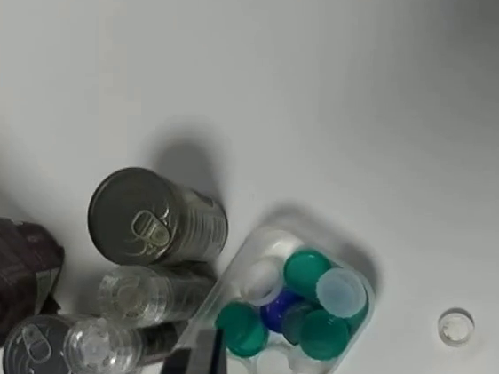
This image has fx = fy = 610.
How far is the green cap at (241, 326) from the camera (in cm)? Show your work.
Actual size ≈ 4.9 cm
Edges: (228, 303), (256, 354)
Size in the image = √((256 - 228)² + (354 - 303)²) = 58 px
Depth = focal length · actual size / size in the image = 610 · 4.9 / 58 = 51.5 cm
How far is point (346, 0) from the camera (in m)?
0.521
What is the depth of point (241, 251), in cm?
53.7
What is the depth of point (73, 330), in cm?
44.0
